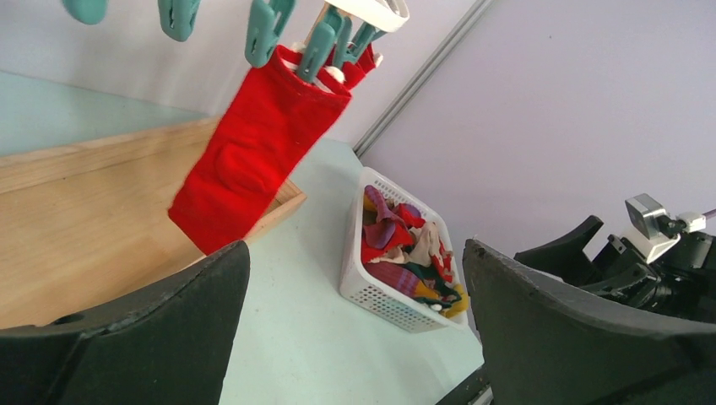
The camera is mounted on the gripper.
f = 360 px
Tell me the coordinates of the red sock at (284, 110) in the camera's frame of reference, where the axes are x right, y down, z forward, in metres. (-0.059, -0.074, 0.287)
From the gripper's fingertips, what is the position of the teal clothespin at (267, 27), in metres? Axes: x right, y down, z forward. (-0.057, -0.130, 0.080)
